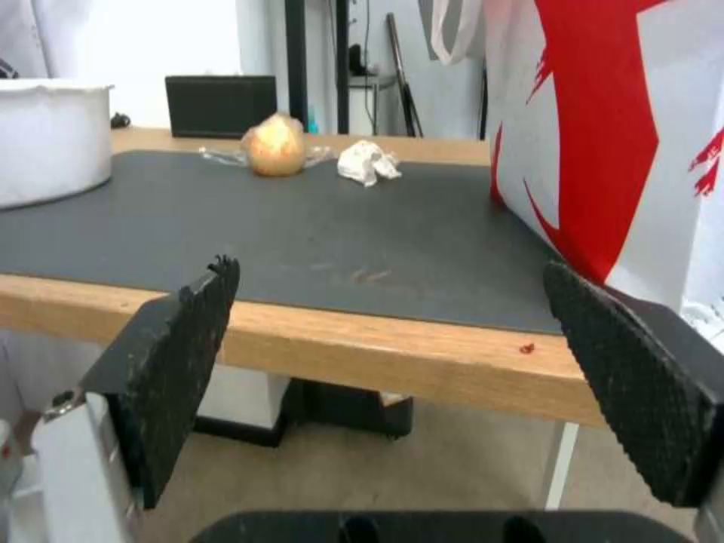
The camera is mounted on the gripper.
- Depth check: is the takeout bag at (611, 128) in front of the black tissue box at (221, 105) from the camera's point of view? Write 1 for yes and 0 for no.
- 1
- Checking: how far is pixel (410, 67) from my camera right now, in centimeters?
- Depth: 286.2 centimeters.
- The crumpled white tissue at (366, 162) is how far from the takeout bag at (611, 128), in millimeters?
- ~328 millimeters
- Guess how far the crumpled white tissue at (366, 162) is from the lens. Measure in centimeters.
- Maybe 49.0 centimeters.
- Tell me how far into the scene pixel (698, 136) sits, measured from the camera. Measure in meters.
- I'd say 0.163 meters.
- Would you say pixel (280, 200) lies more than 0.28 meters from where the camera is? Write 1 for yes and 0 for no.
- 1
